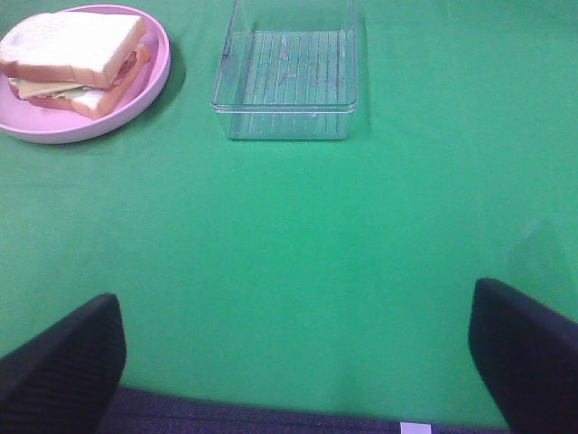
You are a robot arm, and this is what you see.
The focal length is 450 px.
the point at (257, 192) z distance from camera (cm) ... 41
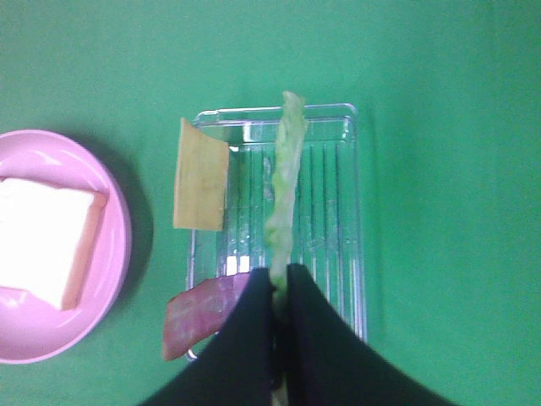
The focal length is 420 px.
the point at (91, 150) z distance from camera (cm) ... 42
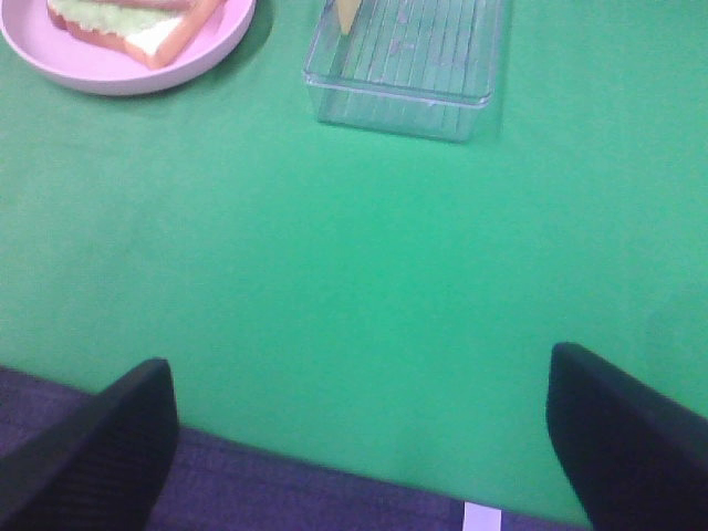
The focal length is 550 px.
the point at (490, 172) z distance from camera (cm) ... 40
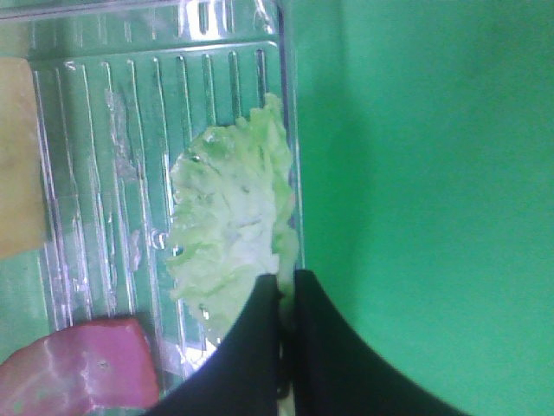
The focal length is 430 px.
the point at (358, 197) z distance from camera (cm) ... 18
